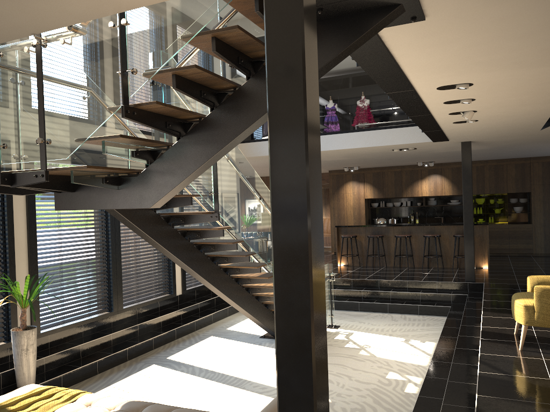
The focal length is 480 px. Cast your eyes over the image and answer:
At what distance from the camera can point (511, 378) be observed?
4.11m

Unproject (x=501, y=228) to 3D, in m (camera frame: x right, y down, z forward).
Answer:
(6.35, 0.44, 13.33)

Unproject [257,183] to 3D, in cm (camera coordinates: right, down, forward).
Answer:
(-22, -36, 582)

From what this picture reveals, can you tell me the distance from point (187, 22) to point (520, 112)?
17.0ft

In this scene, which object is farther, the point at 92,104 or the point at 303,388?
the point at 92,104

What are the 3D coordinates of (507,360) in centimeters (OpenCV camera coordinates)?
(223, 142, 457)

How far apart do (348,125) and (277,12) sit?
106 feet

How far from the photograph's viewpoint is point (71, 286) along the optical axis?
6588mm

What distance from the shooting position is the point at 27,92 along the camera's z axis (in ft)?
10.7

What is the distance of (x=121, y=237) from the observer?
7.47 m

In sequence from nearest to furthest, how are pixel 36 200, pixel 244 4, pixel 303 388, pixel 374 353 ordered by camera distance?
pixel 303 388
pixel 244 4
pixel 36 200
pixel 374 353

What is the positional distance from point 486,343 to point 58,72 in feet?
15.8

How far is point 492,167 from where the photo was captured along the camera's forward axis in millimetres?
13391

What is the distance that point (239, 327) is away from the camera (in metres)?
8.41

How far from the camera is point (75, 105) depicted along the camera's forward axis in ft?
10.1

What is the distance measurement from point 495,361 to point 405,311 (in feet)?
14.6

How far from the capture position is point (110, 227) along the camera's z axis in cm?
720

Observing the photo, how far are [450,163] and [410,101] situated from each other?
928 cm

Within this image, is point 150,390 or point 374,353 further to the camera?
point 374,353

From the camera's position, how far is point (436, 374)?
527cm

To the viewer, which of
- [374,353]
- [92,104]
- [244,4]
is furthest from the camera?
[374,353]

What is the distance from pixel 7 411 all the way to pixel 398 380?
4152 millimetres

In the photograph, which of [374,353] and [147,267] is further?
[147,267]
